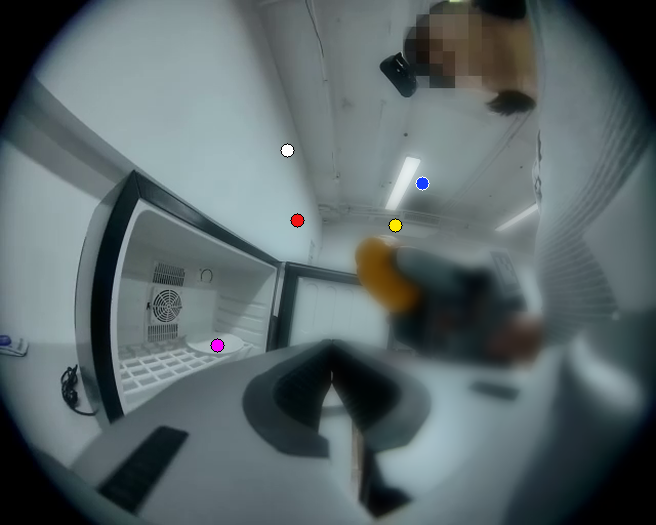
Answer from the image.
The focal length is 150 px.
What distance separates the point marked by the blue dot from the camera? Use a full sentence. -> From where the picture was taken, the point marked by the blue dot is about 7.9 ft away.
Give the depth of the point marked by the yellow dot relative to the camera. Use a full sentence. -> The distance from the camera to the point marked by the yellow dot is 10.7 ft.
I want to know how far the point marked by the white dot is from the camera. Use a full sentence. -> The distance between the lens and the point marked by the white dot is 5.1 ft.
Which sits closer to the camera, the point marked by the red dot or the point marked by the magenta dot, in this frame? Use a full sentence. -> Of the two, the point marked by the red dot and the point marked by the magenta dot, the one nearest the camera is the point marked by the magenta dot.
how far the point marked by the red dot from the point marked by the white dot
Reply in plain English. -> Straight-line distance, the point marked by the red dot to the point marked by the white dot: 3.3 ft.
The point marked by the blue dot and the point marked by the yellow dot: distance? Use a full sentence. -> The distance from the point marked by the blue dot to the point marked by the yellow dot is 3.6 ft.
